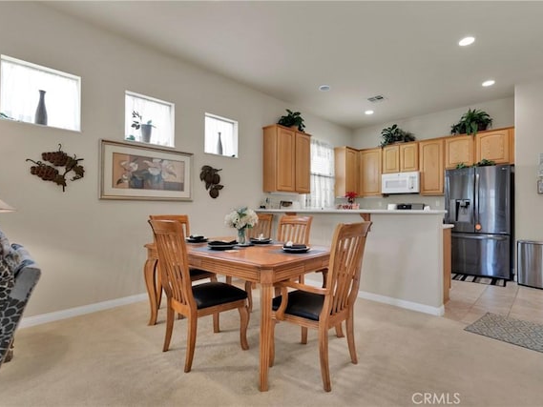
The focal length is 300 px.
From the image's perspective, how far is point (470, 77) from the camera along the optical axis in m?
4.20

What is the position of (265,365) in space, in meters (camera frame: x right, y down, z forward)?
(-0.03, 0.95, 1.78)

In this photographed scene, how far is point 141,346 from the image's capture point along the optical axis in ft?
7.71

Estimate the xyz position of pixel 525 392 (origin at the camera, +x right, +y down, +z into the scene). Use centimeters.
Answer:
(148, 110, 171)

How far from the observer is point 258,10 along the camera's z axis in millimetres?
2859

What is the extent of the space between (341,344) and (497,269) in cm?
356

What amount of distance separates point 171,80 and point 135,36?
58cm

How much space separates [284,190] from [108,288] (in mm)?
2804

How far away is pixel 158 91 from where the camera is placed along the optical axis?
12.2 ft

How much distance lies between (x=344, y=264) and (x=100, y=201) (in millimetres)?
2669

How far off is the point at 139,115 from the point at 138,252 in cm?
161

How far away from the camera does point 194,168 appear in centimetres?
405

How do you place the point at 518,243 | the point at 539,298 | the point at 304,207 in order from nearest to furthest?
the point at 539,298, the point at 518,243, the point at 304,207

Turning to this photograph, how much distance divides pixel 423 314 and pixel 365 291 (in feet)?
2.28

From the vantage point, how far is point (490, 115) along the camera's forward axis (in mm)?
5115

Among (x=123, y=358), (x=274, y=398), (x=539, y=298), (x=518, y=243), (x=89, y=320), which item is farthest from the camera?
(x=518, y=243)

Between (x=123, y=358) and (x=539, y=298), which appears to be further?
(x=539, y=298)

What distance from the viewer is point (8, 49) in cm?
274

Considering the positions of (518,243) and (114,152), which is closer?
(114,152)

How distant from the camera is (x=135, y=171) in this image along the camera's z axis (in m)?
3.50

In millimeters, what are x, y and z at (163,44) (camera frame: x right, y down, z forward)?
(-1237, -1836, 3536)

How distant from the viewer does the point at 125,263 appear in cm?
343

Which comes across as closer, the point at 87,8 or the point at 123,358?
the point at 123,358
